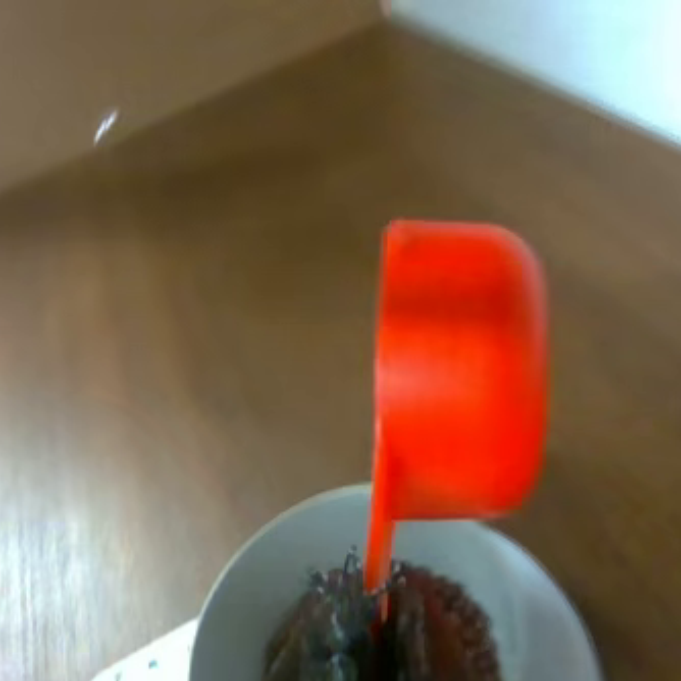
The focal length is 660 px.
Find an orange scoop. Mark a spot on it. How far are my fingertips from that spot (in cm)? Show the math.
Where the fingertips would meet: pixel (384, 608), depth: about 9.5 cm
Orange scoop: pixel (461, 302), depth: about 10.3 cm
Ahead = object depth - fingertip depth = 10.3 - 9.5 = 0.8 cm
Right of the fingertips: about 1.2 cm
Down from the fingertips: about -4.5 cm
Distance = sqrt(ahead^2 + right^2 + down^2) = sqrt(0.8^2 + 1.2^2 + (-4.5)^2) = 4.7 cm
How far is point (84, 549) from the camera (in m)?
0.397
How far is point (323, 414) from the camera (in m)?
0.423
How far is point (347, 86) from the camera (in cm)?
78.7
